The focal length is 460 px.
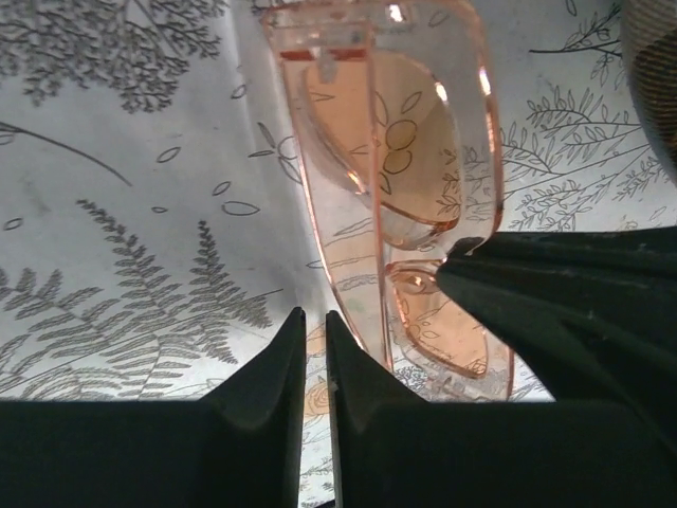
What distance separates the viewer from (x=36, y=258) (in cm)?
10.5

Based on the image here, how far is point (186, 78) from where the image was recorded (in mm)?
94

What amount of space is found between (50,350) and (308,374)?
9.0cm

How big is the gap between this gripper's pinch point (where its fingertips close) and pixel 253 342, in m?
0.025

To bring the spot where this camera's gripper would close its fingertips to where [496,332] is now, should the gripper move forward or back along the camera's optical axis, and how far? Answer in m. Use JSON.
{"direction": "back", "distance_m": 0.032}

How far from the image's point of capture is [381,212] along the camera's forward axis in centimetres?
13.8

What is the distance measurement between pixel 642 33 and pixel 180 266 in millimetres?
119

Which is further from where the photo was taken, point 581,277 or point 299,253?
point 299,253

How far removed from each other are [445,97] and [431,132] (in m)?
0.010

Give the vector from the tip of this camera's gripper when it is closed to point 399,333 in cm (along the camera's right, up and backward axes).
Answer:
(3.1, -1.1, -3.1)

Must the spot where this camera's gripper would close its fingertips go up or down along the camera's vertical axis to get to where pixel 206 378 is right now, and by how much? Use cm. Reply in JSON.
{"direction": "down", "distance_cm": 2.3}

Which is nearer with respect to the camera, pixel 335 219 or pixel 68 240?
pixel 68 240

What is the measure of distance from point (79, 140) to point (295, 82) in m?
0.048

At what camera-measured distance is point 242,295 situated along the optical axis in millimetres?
139

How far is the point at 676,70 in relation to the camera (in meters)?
0.091

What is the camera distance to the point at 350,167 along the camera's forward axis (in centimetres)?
12.5

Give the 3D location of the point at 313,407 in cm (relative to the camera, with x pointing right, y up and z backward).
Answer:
(-1.1, -6.7, -19.6)

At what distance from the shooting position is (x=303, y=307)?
0.501 feet

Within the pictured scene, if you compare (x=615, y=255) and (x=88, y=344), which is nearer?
(x=615, y=255)

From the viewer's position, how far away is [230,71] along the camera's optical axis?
0.097 metres

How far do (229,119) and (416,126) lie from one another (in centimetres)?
5.1

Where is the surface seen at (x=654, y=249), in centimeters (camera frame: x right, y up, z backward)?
(5.9, 0.1, -8.7)

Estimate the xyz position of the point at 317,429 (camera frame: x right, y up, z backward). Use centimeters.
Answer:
(-1.0, -8.1, -20.9)

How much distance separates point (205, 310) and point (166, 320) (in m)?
0.012

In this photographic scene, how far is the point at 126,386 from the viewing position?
0.471ft
